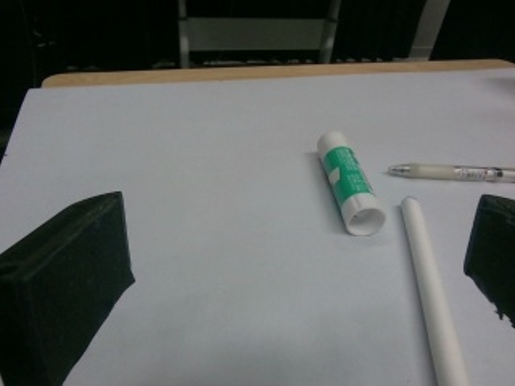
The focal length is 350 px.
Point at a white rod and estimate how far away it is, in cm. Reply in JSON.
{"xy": [444, 348], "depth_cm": 16.0}
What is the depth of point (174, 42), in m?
1.734
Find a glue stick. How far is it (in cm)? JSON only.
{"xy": [359, 205], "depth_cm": 21.5}
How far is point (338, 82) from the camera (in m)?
0.440
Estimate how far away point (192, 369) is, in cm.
15.2
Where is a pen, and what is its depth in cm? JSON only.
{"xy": [412, 171], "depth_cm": 28.1}
